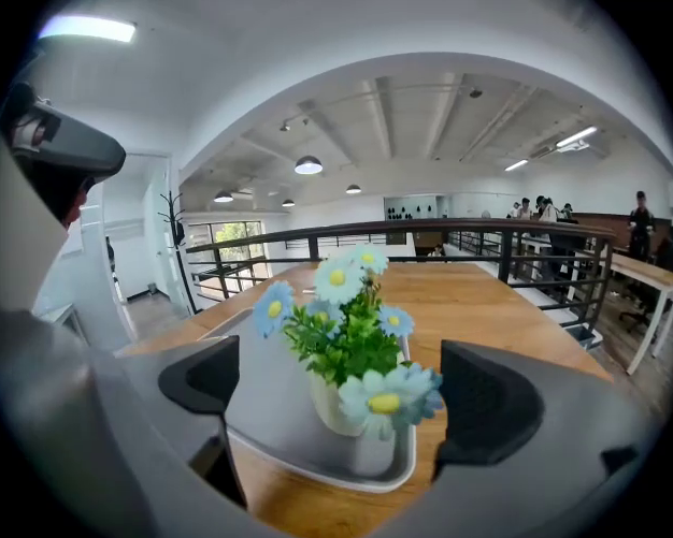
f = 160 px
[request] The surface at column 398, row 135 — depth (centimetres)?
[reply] approximately 397.0 centimetres
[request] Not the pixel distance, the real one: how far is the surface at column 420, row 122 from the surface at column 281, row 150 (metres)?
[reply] approximately 4.108 metres
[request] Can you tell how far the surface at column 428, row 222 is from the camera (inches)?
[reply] approximately 34.4 inches
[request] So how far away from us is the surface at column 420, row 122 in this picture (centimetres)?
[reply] approximately 320.3 centimetres
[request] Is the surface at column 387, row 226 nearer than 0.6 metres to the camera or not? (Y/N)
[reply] N
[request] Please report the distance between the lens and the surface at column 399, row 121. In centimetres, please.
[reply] approximately 328.9 centimetres
